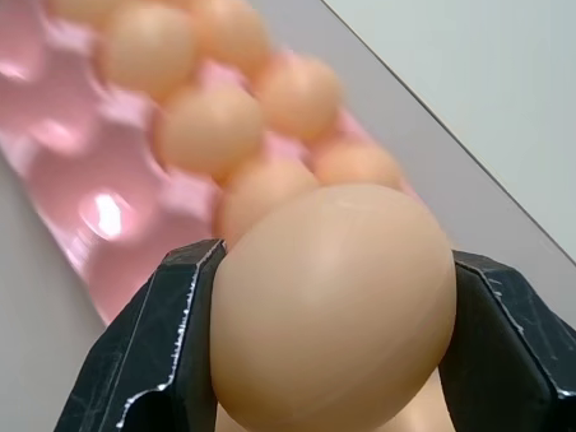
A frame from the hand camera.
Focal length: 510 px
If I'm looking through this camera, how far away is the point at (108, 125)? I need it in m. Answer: 0.191 m.
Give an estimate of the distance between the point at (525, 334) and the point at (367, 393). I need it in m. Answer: 0.024 m.
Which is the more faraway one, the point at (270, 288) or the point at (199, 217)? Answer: The point at (199, 217).
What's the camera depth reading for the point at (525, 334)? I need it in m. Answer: 0.065 m.
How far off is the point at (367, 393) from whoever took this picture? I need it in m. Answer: 0.074 m.
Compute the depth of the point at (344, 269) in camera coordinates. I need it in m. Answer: 0.075 m.
